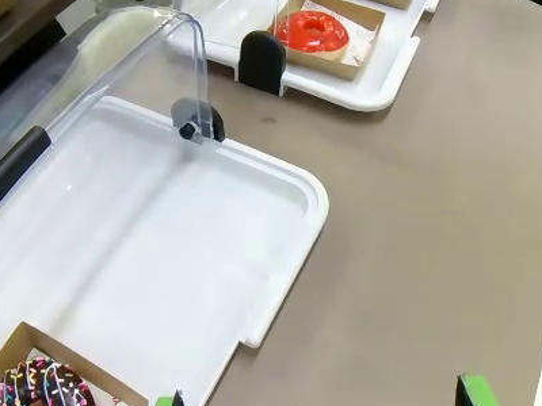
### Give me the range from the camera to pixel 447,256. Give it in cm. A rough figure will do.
46 centimeters

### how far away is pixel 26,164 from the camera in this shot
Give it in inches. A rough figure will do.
10 inches

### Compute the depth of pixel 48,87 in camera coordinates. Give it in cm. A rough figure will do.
30 centimeters

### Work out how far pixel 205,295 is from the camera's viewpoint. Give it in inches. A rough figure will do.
16 inches

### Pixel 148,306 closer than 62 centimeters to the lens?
Yes

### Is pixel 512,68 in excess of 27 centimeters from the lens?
Yes

